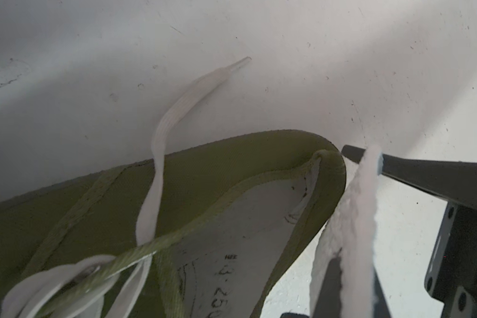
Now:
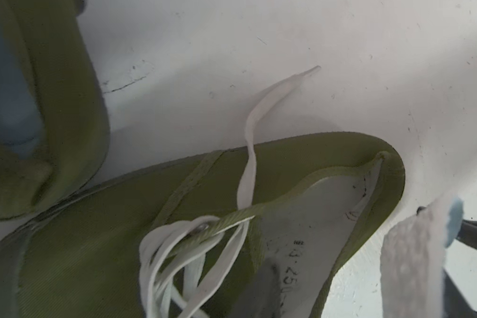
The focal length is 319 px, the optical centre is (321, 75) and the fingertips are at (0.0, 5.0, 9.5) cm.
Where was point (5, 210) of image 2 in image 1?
out of view
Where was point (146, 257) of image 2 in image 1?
out of view
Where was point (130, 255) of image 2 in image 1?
out of view
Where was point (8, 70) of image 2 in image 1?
out of view
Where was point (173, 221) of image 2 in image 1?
[52, 265]
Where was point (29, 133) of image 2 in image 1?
out of view
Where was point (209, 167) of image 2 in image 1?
[104, 188]
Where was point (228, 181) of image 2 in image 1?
[129, 205]
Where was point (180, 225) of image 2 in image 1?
[58, 272]
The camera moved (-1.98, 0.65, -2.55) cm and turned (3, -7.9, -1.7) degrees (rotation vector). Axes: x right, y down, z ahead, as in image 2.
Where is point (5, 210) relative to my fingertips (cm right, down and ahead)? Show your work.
Same point in image 1: out of view, so can't triangulate
Estimated depth ≈ 14.4 cm
Right of the camera ≈ -14.4 cm
Down from the camera ≈ 5.7 cm
From the fingertips = (right, down, depth) − fingertips = (-14.4, 5.7, 14.4) − (0.0, 5.0, 9.5) = (-14.4, 0.7, 4.9) cm
Would closing now pinch that exact spot? no
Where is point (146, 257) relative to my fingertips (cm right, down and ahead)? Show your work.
Same point in image 1: out of view, so can't triangulate
Estimated depth ≈ 15.3 cm
Right of the camera ≈ -8.5 cm
Down from the camera ≈ 8.2 cm
From the fingertips = (right, down, depth) − fingertips = (-8.5, 8.2, 15.3) − (0.0, 5.0, 9.5) = (-8.5, 3.2, 5.8) cm
Would closing now pinch that exact spot? no
